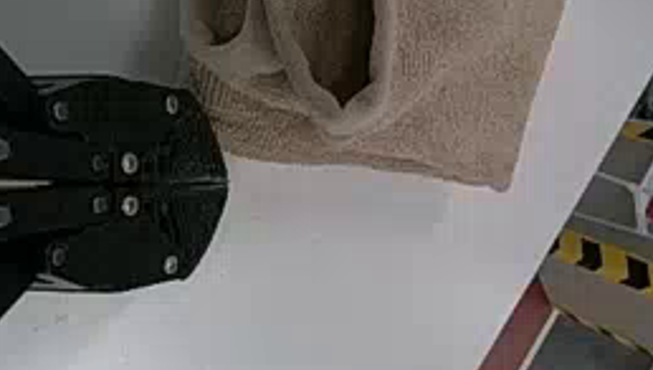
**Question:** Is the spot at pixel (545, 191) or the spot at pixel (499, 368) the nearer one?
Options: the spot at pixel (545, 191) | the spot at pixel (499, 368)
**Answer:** the spot at pixel (545, 191)

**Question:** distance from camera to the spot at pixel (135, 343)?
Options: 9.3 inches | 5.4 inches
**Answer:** 9.3 inches

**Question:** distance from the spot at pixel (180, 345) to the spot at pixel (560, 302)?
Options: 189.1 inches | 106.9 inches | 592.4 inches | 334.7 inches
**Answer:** 106.9 inches

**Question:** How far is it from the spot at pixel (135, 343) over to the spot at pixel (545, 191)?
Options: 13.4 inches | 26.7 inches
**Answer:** 13.4 inches

